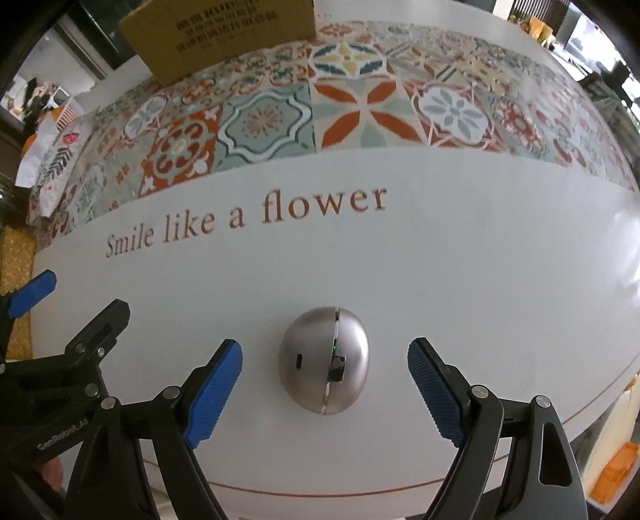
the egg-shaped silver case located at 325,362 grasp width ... 47 millimeters
